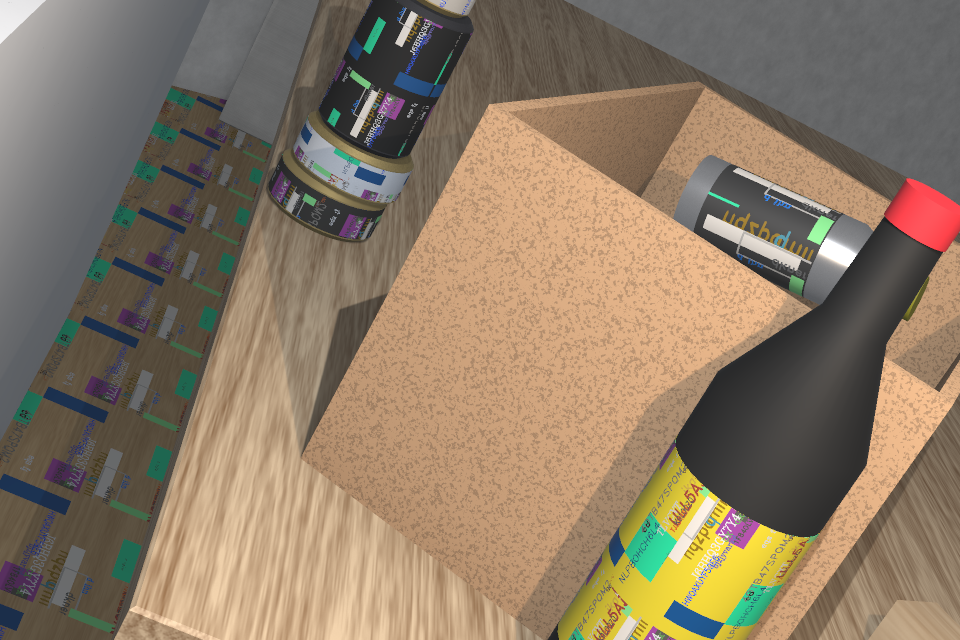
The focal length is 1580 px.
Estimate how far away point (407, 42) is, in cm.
108.4
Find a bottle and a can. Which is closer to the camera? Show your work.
Bottle: pixel (764, 454), depth ~ 66.2 cm
Can: pixel (393, 75), depth ~ 109.3 cm
Compare the depths: 66.2 < 109.3
Answer: bottle
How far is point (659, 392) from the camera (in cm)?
76.0
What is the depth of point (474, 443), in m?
0.804
